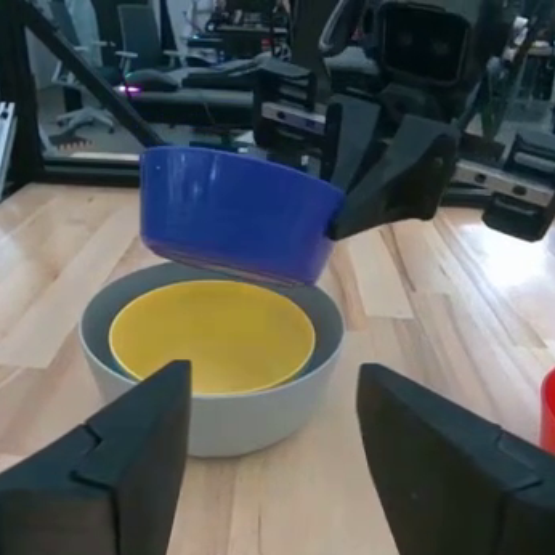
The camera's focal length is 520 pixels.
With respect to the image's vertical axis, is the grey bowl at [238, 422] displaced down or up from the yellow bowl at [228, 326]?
down
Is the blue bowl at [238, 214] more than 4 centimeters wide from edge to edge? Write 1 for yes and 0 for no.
1
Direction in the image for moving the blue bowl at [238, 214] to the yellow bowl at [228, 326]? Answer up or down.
down
